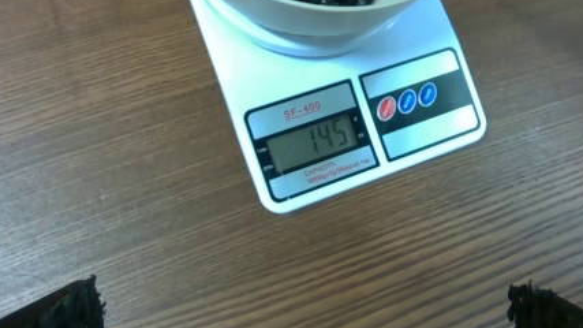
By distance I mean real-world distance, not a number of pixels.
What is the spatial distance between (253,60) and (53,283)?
0.17m

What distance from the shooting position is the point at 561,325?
0.08 metres

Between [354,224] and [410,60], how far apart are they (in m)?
0.11

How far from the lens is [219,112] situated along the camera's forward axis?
0.907 ft

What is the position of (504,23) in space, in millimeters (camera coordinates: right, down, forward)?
(154, -101, 307)

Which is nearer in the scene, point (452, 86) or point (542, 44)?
point (452, 86)

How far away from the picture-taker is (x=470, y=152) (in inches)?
11.37

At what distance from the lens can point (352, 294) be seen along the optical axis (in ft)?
0.87

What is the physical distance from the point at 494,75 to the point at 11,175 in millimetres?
311

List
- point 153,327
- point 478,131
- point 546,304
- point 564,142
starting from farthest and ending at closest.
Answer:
point 564,142, point 478,131, point 153,327, point 546,304

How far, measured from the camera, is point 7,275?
251mm

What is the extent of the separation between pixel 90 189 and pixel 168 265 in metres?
0.06

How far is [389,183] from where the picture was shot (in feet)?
0.92

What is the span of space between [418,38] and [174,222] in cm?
18.6

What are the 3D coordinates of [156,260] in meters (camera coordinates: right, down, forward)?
(-0.077, 0.055, 0.259)

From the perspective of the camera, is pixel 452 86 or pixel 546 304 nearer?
pixel 546 304

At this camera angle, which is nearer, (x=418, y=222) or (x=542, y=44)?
(x=418, y=222)

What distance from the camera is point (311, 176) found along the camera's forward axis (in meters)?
0.26

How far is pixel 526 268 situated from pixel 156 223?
0.23 meters

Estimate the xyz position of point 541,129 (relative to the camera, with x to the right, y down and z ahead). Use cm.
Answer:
(17.4, -2.4, 29.7)

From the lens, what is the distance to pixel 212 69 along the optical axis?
0.28m

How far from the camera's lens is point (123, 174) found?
0.870 feet

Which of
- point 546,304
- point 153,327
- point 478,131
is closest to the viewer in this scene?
point 546,304
